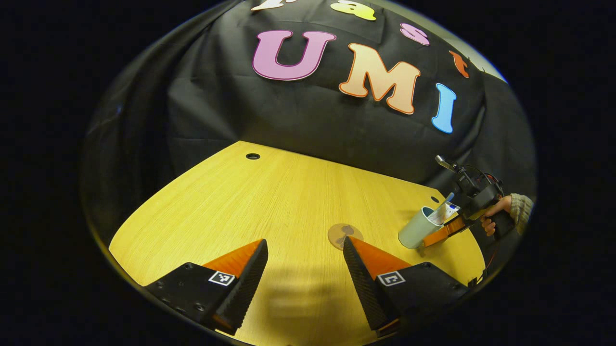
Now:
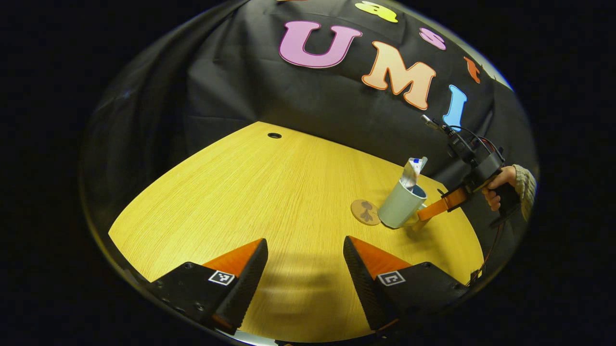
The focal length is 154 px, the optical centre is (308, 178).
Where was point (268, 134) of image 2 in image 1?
[247, 155]
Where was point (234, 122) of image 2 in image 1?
[215, 143]
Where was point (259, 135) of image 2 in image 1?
[237, 157]
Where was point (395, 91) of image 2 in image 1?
[377, 97]
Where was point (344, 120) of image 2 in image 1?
[324, 134]
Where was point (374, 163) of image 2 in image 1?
[359, 177]
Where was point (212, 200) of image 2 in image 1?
[186, 228]
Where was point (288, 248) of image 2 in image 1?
hidden
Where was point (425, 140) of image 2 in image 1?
[414, 146]
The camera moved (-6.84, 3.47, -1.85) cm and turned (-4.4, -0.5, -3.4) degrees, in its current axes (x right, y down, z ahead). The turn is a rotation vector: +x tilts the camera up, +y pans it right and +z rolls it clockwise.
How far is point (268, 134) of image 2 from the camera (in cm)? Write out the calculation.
Match in image 1: (247, 155)
Lens distortion: too large to triangulate
Depth ≈ 55.8 cm
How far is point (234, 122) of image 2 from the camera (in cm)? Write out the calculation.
Match in image 1: (215, 143)
Lens distortion: too large to triangulate
Depth ≈ 57.3 cm
